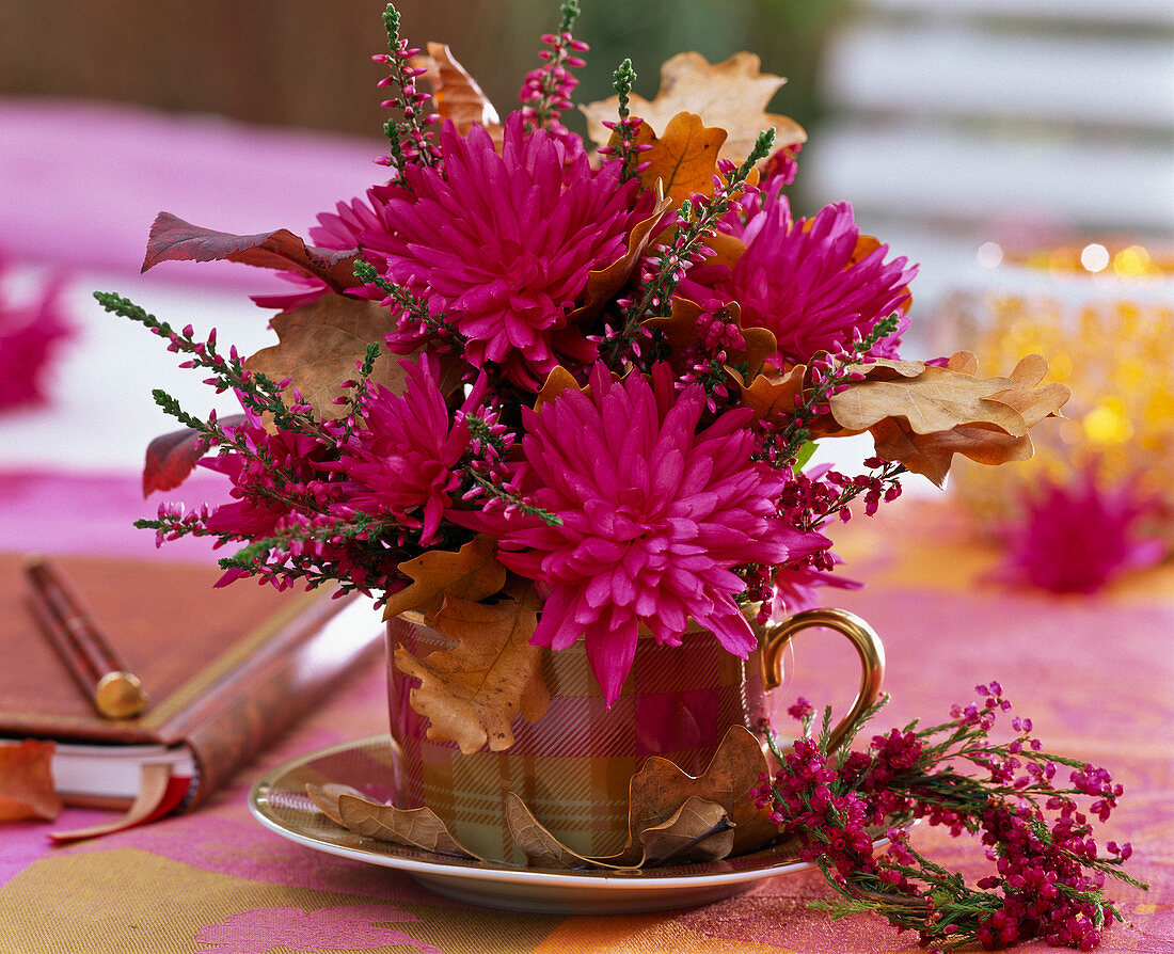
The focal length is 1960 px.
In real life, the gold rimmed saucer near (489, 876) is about 0.150m long.
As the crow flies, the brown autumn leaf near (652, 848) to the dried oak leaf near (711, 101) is 0.191m.
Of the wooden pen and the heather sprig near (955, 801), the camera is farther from the wooden pen.
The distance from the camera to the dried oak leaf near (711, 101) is 0.506m.
